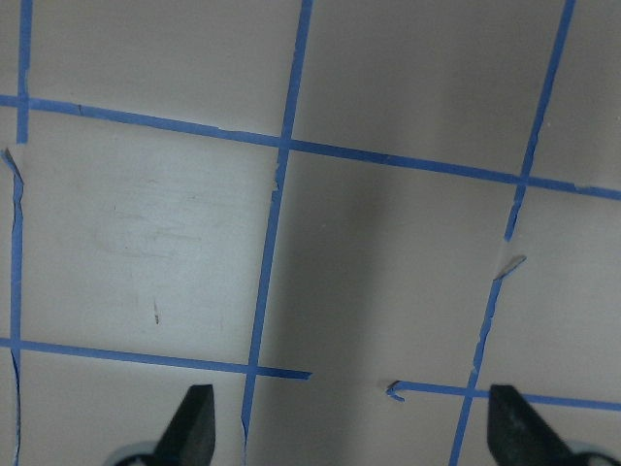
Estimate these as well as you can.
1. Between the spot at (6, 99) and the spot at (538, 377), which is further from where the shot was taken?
The spot at (538, 377).
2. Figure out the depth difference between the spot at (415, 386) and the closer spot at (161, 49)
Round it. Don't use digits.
Nine centimetres.
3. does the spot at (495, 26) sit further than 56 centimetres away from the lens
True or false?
False.
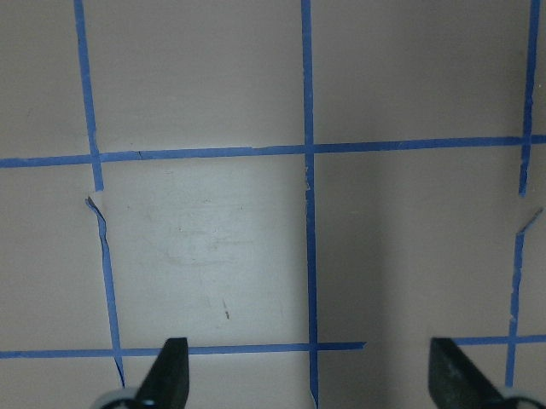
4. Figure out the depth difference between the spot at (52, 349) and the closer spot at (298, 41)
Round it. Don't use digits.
Six centimetres.
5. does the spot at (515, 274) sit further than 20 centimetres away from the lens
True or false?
True.
